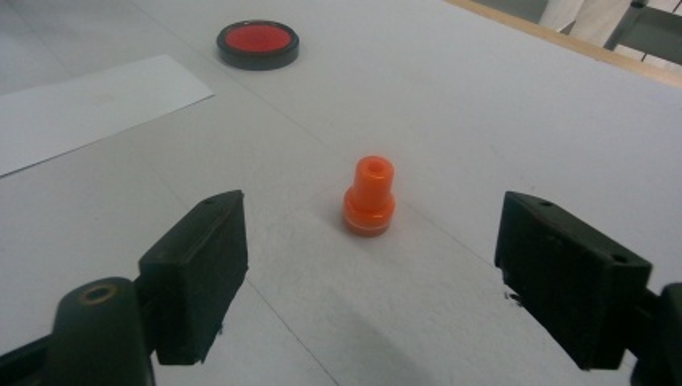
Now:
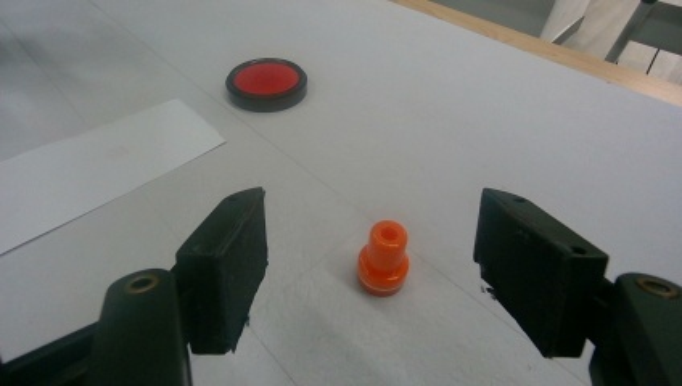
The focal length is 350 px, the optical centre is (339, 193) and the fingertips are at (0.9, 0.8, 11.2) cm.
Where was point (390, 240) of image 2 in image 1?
[377, 172]
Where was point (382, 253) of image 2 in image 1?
[367, 187]
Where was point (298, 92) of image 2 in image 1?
[290, 53]
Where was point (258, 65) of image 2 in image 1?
[250, 26]
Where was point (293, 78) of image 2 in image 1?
[285, 39]
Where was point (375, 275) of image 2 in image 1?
[360, 212]
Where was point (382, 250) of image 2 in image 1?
[368, 183]
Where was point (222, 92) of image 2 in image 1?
[212, 50]
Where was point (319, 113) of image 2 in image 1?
[311, 74]
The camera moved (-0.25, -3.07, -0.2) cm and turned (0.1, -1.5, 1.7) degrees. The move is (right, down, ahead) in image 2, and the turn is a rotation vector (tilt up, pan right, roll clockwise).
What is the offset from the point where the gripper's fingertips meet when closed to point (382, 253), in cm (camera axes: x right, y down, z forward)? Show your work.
Match in image 1: (367, 187)
Lens distortion: small
Corrected for the turn = (367, 187) rotated by (-0.1, 1.5, -1.7) degrees = (376, 187)
Parallax in y = 187 - 253 = -66 px
Pixels from centre = 187 - 193 = -6 px
Depth = (focal length * move down - pixels from centre * move ahead) / parallax = (350 * (-3.07) - (-6) * (-0.2)) / (-66) = (-1074.5 - 1.2) / (-66) = -1075.7 / (-66) = 16.3 cm
Right of the camera = (x - centre x) * depth / focal length = (382 - 339) * 16.3 / 350 = 2.0 cm
Down from the camera = (y - centre y) * depth / focal length = (253 - 193) * 16.3 / 350 = 2.8 cm
Offset = (right, down, depth) - fingertips = (2.0, 2.8, 16.3) - (0.9, 0.8, 11.2) = (1.1, 2.0, 5.1) cm
Between the fingers? no
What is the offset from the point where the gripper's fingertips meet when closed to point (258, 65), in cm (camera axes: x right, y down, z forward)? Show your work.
Match in image 1: (250, 26)
Lens distortion: small
Corrected for the turn = (250, 26) rotated by (-0.1, 1.5, -1.7) degrees = (255, 30)
Parallax in y = 30 - 65 = -35 px
Pixels from centre = 30 - 193 = -163 px
Depth = (focal length * move down - pixels from centre * move ahead) / parallax = (350 * (-3.07) - (-163) * (-0.2)) / (-35) = (-1074.5 - 32.6) / (-35) = -1107.1 / (-35) = 31.6 cm
Right of the camera = (x - centre x) * depth / focal length = (258 - 339) * 31.6 / 350 = -7.3 cm
Down from the camera = (y - centre y) * depth / focal length = (65 - 193) * 31.6 / 350 = -11.6 cm
Offset = (right, down, depth) - fingertips = (-7.3, -11.6, 31.6) - (0.9, 0.8, 11.2) = (-8.2, -12.4, 20.4) cm
Between the fingers? no
